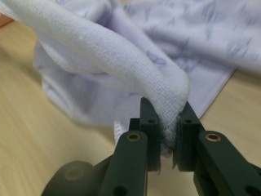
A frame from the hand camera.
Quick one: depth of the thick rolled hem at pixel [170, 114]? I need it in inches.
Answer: 3.4 inches
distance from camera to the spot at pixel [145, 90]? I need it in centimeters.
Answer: 10.1 centimeters
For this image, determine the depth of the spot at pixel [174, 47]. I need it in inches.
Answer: 8.6 inches
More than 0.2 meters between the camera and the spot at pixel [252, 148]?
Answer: No
